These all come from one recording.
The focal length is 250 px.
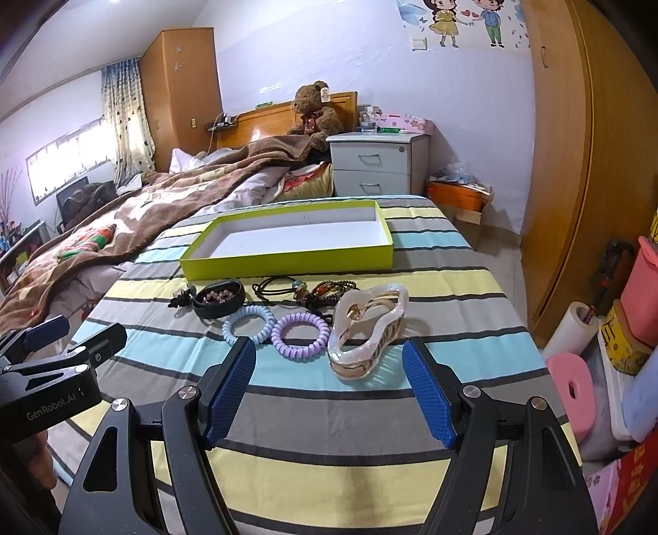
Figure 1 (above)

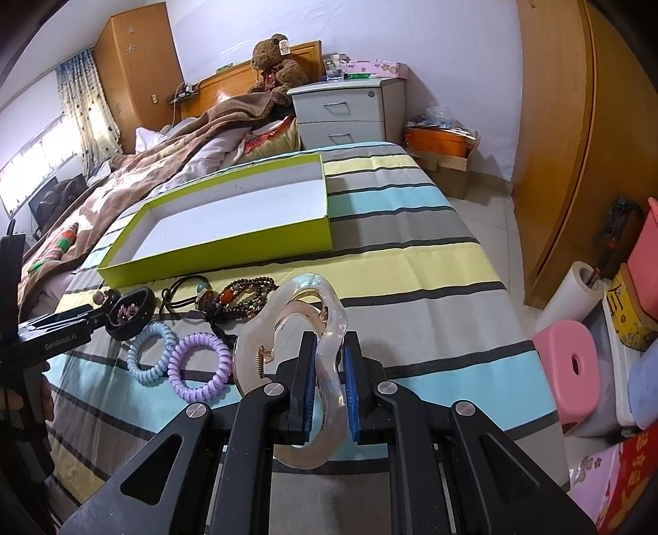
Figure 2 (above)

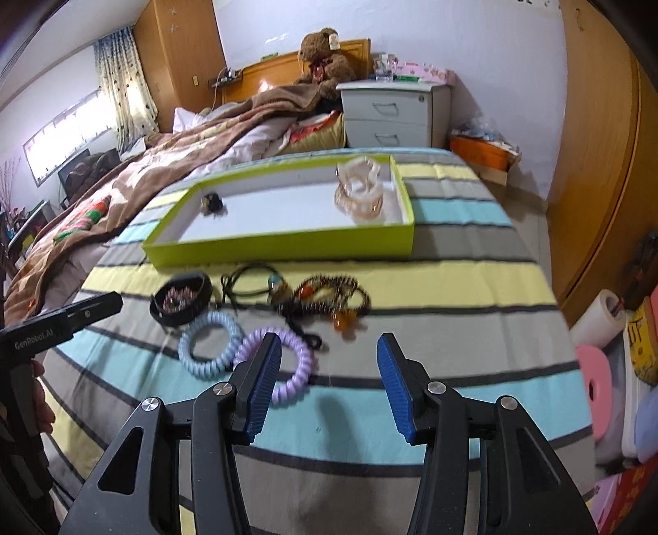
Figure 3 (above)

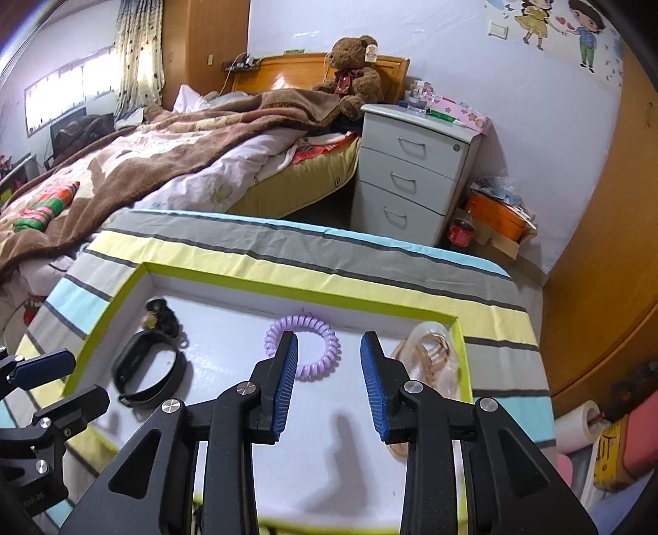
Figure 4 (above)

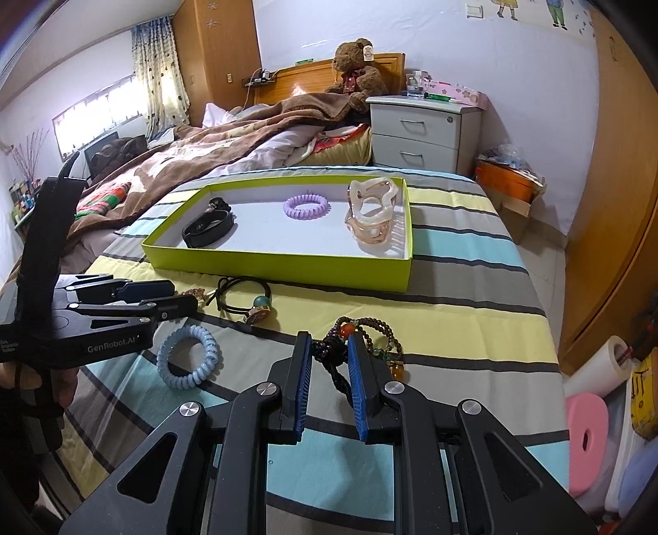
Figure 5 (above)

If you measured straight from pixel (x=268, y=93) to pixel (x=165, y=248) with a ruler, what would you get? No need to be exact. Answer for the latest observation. About 2170 mm.
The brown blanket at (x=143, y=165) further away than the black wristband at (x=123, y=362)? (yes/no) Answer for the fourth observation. Yes.
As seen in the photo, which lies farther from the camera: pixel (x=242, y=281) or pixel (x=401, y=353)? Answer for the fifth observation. Pixel (x=242, y=281).
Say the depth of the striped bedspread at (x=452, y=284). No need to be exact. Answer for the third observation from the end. About 177 mm.
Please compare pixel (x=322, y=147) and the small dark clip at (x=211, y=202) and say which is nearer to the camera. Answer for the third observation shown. The small dark clip at (x=211, y=202).
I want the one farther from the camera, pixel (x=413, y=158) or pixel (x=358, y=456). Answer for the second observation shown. Pixel (x=413, y=158).
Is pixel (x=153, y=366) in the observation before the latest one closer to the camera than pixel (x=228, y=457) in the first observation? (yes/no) No.
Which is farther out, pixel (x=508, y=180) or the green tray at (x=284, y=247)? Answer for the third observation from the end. Pixel (x=508, y=180).
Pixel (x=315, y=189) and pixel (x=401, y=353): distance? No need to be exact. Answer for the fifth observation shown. About 228 mm.
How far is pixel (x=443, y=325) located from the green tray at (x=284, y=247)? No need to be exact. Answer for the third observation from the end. About 136 mm.
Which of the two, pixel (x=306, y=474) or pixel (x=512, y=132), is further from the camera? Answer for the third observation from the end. Pixel (x=512, y=132).
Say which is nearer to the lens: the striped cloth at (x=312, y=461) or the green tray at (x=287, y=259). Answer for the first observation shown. The striped cloth.
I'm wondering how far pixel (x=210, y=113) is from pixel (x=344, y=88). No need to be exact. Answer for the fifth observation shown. About 1286 mm.
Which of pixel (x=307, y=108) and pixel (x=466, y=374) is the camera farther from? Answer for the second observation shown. Pixel (x=307, y=108).
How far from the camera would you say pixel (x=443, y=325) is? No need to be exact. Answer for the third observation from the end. About 155 mm.
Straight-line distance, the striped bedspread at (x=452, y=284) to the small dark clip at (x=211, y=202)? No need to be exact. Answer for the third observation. About 292 mm.
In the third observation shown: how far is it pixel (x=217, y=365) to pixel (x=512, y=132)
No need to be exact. About 1472 mm.
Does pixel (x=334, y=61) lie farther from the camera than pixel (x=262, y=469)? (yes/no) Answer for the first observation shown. Yes.
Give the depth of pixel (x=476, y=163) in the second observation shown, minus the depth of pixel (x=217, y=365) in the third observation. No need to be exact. 958 mm.
